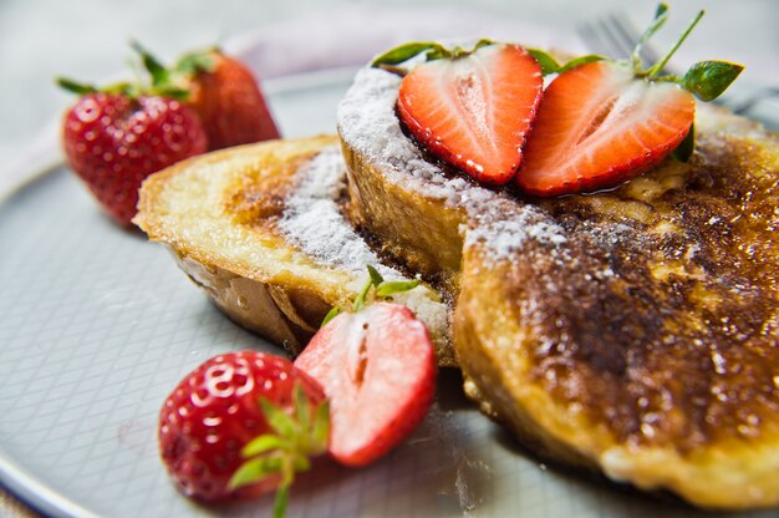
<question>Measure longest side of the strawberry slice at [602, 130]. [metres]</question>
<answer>0.039 m</answer>
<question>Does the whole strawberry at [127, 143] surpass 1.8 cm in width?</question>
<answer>yep</answer>
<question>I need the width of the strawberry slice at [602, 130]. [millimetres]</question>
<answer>25 mm</answer>
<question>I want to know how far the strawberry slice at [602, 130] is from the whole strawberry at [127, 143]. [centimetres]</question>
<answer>12.8 cm</answer>
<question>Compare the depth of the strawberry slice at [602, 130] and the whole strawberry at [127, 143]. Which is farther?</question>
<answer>the whole strawberry</answer>
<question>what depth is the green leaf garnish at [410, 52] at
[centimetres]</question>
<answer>25.5 cm</answer>
